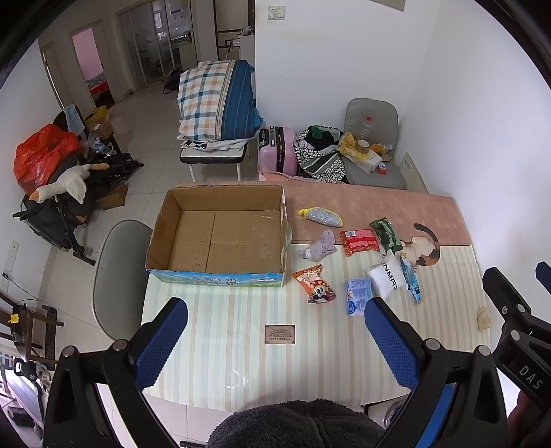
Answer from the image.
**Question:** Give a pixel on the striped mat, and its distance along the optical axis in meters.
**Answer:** (259, 361), 0.435 m

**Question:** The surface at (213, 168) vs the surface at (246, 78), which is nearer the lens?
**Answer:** The surface at (246, 78)

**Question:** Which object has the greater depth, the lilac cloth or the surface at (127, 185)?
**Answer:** The surface at (127, 185)

